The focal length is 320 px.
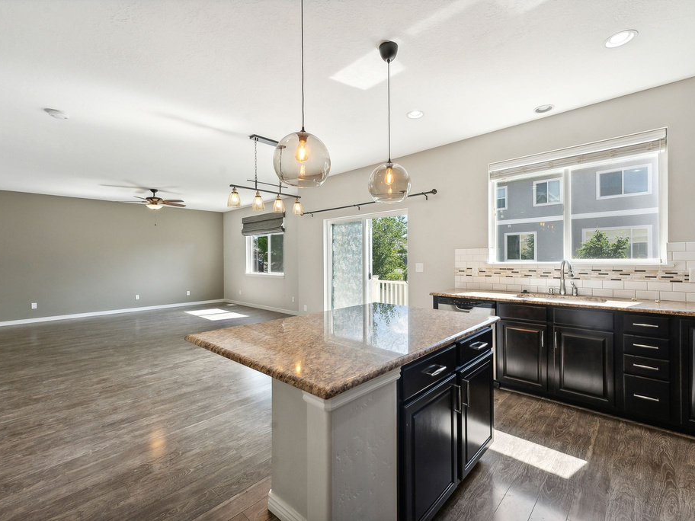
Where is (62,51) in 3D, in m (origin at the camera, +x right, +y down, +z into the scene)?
(-1.95, -1.43, 2.25)

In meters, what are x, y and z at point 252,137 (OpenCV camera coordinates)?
(-1.11, -1.44, 3.79)

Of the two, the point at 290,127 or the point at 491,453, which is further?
the point at 290,127

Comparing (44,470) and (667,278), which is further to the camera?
(667,278)

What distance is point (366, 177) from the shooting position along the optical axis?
516 centimetres

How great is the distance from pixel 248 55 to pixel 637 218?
3.61 metres

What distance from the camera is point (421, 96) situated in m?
2.89

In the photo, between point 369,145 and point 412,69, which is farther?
point 369,145

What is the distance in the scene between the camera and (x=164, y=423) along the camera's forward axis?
2.61 metres

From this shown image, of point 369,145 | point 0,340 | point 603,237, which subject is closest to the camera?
point 603,237

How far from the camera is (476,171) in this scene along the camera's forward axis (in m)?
3.82

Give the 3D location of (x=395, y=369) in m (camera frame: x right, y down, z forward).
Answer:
(0.19, 0.44, 1.28)

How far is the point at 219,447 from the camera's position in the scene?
2278 mm

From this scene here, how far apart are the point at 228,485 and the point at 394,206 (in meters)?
3.82

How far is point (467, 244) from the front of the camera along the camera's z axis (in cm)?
390

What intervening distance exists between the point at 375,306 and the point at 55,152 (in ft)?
15.6

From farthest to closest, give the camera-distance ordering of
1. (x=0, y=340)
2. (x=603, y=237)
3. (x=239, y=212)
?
(x=239, y=212)
(x=0, y=340)
(x=603, y=237)

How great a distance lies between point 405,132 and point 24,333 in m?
7.31

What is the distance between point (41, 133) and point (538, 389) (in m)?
5.80

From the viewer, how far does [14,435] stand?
2.47m

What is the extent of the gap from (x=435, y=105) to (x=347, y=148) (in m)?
1.47

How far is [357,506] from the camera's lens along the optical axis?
1.20 meters

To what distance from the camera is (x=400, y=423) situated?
4.36 ft
